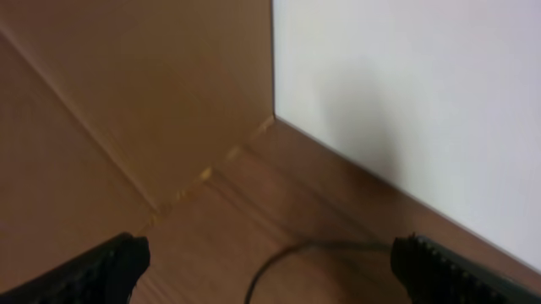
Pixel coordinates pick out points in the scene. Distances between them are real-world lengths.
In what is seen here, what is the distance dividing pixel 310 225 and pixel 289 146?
0.408 ft

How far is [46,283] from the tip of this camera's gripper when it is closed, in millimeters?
61

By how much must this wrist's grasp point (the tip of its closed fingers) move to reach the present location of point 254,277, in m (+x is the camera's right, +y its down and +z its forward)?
(-0.019, 0.104, 0.206)

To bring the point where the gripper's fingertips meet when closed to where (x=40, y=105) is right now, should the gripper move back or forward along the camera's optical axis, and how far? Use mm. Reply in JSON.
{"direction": "forward", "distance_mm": 87}

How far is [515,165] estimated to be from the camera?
0.245 m

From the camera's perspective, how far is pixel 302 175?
38.1 cm

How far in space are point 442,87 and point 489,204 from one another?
5.64 inches

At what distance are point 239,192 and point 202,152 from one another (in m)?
0.072

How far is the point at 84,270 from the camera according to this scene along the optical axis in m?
0.069

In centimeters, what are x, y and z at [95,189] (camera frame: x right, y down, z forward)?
(-16.4, 3.5, 25.3)

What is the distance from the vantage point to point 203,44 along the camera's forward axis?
259 millimetres

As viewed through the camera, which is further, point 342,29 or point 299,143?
point 299,143

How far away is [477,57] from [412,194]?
7.54 inches

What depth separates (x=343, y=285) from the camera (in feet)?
0.969

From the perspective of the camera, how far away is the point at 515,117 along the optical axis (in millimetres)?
222

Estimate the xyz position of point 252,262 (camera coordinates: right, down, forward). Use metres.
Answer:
(-0.023, 0.125, 0.311)

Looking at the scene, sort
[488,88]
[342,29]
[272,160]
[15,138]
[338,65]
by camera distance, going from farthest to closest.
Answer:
[272,160] > [338,65] > [342,29] > [488,88] > [15,138]

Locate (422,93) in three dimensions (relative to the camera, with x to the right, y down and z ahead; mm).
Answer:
(144, -57, 262)

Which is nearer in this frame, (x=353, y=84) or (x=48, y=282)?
(x=48, y=282)

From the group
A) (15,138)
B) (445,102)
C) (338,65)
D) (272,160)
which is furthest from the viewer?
(272,160)

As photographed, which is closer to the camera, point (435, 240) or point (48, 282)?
point (48, 282)

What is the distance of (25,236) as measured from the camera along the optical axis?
0.224 m

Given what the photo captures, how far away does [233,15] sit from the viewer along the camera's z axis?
268 mm

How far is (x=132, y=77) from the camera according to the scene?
222 millimetres

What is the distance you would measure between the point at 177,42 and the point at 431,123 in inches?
10.01

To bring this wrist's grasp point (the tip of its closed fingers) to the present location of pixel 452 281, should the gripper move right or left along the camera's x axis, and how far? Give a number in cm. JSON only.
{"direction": "right", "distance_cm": 4.9}

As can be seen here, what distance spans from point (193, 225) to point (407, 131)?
272mm
